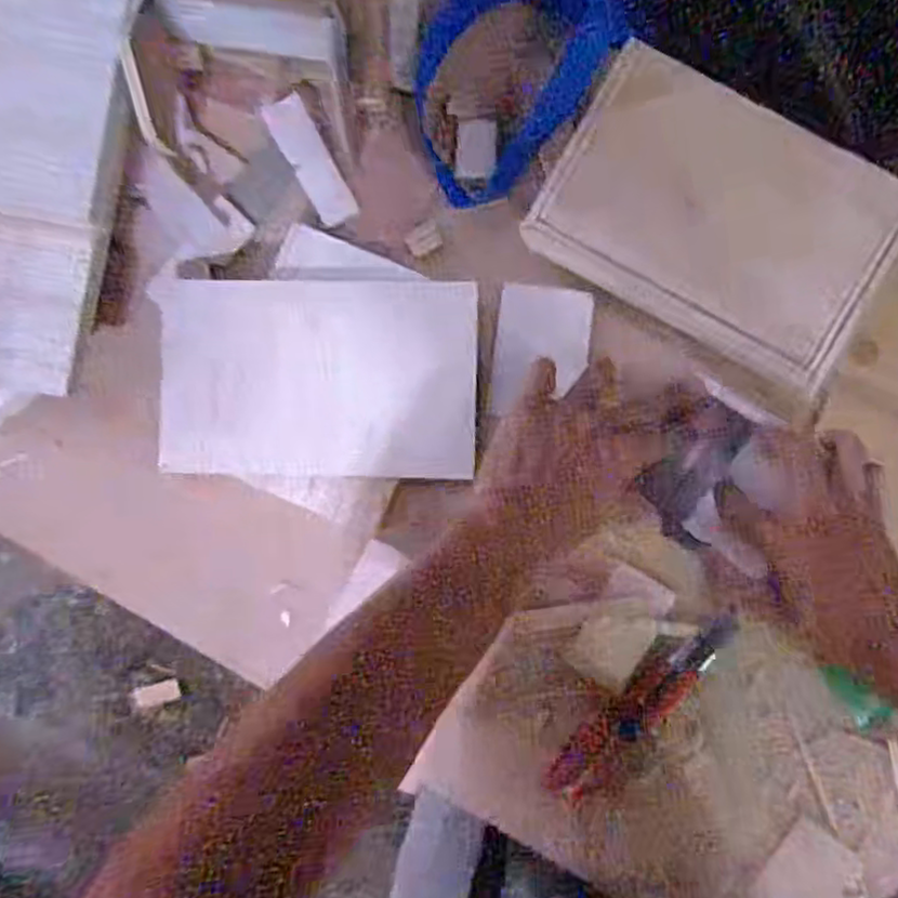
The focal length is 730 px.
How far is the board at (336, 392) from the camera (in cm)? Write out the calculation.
Edges: (160, 377), (476, 381)
True size ~ 22.1 cm
Size in the image = sqrt((476 - 160)**2 + (381 - 377)**2) = 316 px
Distance = focal length * true size / size in the image = 730 * 22.1 / 316 = 51.1 cm
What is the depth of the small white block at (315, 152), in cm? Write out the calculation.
Edges: (276, 100), (344, 223)
True size ~ 10.0 cm
Size in the image = sqrt((344 - 276)**2 + (223 - 100)**2) = 141 px
Distance = focal length * true size / size in the image = 730 * 10.0 / 141 = 51.8 cm
